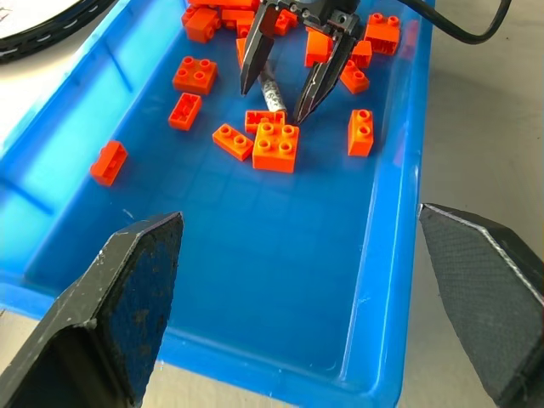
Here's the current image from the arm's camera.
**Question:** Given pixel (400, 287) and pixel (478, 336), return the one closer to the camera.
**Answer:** pixel (478, 336)

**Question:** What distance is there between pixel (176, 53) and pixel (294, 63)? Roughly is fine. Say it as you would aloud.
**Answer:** one hundred seven millimetres

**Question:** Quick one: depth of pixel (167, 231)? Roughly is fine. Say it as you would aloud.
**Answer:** eighty-seven millimetres

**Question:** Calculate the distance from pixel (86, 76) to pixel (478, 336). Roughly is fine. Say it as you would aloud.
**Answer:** two hundred sixty millimetres

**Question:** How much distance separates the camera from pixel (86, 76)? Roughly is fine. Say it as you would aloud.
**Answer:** two hundred twenty-nine millimetres

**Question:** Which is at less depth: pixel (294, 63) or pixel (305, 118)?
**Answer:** pixel (305, 118)

